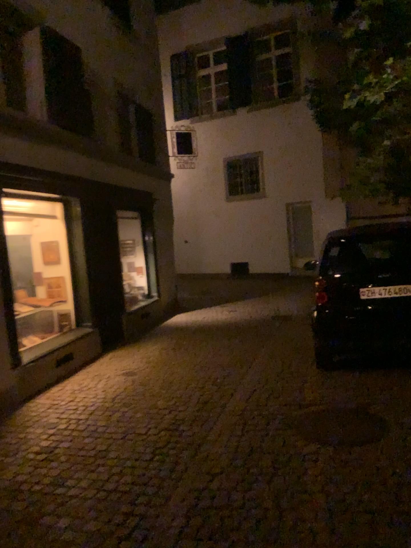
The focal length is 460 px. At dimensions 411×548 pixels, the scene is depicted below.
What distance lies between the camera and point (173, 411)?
4.20 meters

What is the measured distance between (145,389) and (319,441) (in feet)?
6.60

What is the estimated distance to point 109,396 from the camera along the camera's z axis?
4.64 m

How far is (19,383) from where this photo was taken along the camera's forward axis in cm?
468

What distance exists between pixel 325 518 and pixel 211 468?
893 millimetres

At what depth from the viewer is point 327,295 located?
4902 mm

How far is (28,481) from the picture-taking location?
123 inches

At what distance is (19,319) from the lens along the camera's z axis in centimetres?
485

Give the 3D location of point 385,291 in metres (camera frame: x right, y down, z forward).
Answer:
(1.84, 0.24, 4.67)

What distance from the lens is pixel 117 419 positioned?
13.3 ft

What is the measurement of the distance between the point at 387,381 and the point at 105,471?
2.70m

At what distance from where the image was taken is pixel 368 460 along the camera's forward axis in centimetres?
303

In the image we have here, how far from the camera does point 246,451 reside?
335 centimetres

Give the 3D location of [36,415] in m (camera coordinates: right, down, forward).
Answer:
(-1.56, 1.37, 4.25)

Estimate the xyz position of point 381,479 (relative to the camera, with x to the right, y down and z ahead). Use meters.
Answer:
(1.07, 1.28, 2.79)
